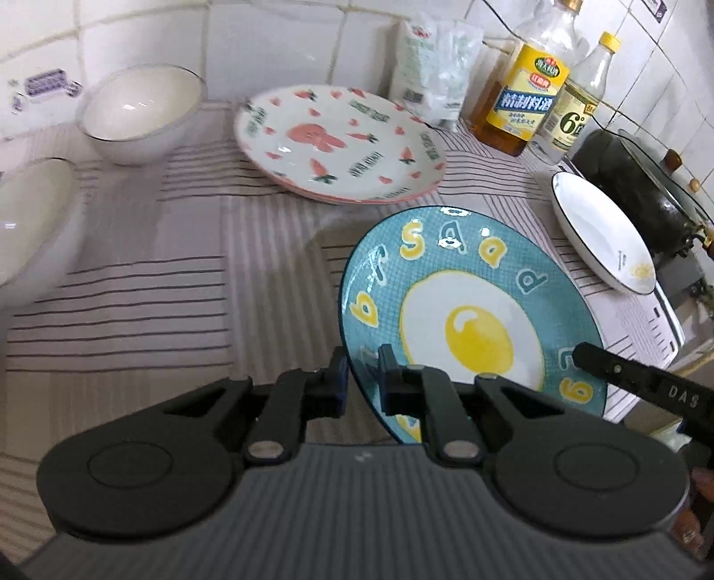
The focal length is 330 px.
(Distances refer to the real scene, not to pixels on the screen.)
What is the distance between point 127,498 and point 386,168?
0.316m

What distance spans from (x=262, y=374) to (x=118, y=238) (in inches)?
6.00

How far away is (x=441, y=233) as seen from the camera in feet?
0.773

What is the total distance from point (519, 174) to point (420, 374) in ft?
1.273

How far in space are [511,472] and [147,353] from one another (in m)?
0.194

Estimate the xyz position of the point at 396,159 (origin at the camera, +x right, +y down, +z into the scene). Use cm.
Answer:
(3.6, -11.9, 32.4)

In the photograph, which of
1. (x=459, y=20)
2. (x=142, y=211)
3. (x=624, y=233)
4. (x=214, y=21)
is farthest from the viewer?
(x=624, y=233)

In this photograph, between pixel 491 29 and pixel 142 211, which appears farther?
pixel 491 29

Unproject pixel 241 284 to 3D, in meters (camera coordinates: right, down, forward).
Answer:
(-0.077, 0.005, 0.208)

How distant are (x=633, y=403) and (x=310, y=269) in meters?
0.335

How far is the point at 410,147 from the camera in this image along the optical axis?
1.079ft

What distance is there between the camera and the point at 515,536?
35mm

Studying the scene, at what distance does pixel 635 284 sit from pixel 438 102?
33.8 centimetres

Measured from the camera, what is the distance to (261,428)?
0.067m

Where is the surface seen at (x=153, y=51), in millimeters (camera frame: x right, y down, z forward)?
(-220, -239, 242)

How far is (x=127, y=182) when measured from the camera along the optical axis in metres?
0.231

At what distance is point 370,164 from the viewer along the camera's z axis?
309 millimetres

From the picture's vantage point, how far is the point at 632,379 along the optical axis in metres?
0.148

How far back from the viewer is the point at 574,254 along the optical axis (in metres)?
0.328

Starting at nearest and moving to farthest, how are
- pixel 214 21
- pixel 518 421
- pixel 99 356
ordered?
1. pixel 518 421
2. pixel 99 356
3. pixel 214 21

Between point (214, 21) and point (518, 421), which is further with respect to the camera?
point (214, 21)

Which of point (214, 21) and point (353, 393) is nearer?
point (353, 393)

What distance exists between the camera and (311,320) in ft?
0.681
